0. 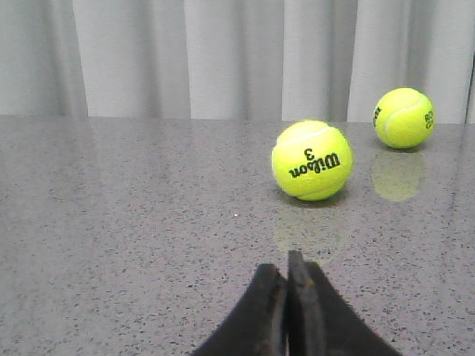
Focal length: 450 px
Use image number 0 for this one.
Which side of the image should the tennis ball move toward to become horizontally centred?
Left.
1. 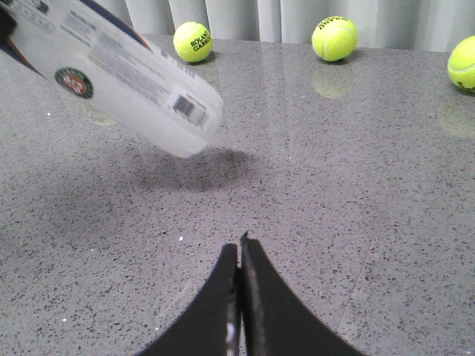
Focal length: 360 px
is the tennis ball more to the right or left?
Right.
